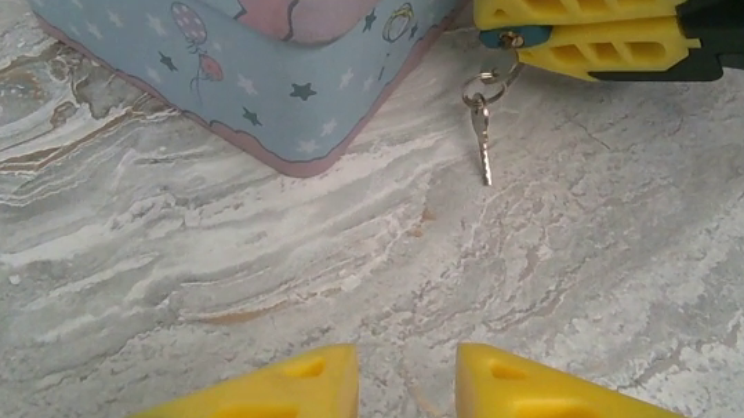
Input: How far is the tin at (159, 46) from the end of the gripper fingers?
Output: roughly 0.115m
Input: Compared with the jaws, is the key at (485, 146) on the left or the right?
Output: right
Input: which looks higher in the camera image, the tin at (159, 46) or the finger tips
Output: the tin at (159, 46)
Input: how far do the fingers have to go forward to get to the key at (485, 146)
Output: roughly 0.104m
